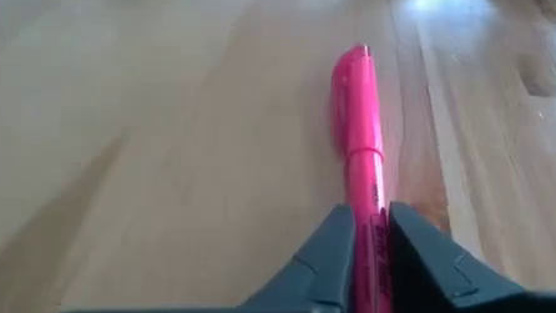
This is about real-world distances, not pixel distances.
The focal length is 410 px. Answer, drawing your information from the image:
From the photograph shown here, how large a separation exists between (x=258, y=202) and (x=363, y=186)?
2.4 cm

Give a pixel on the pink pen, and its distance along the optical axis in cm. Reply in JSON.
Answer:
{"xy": [358, 114], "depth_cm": 10.6}

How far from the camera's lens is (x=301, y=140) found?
0.11m

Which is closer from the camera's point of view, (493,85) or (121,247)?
(121,247)

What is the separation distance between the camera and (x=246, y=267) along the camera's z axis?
82mm

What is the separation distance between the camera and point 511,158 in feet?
0.35

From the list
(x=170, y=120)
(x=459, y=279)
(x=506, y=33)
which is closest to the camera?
(x=459, y=279)

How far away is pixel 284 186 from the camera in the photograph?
0.10m

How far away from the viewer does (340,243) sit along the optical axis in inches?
3.10

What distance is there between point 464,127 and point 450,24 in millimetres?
69

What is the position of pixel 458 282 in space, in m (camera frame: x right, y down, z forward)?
(0.028, 0.020, 0.061)

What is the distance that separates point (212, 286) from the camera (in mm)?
79

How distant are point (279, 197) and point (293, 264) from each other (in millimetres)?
25

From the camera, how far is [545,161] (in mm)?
106

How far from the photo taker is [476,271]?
0.210 ft

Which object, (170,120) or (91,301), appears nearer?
(91,301)

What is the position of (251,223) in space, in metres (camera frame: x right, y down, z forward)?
(-0.005, 0.014, 0.089)

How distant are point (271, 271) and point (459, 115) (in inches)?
3.03
